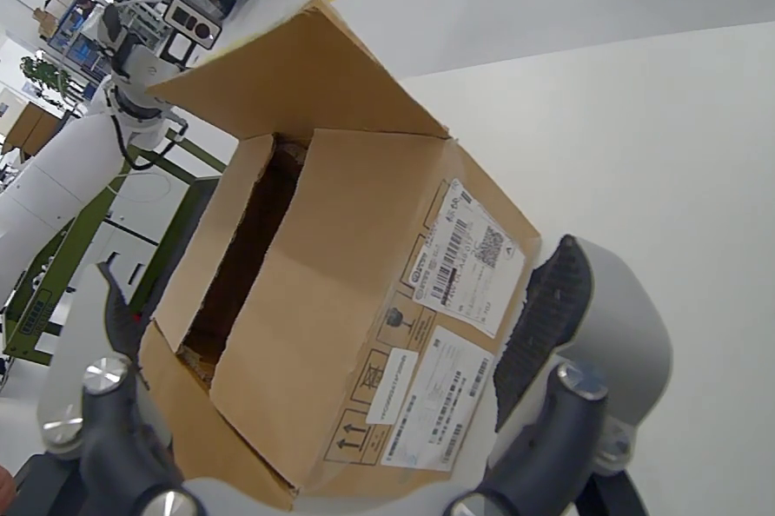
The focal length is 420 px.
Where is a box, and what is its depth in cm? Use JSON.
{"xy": [333, 319], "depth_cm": 26.3}
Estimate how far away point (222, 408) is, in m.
0.301
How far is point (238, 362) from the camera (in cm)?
30.8
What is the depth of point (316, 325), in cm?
27.1
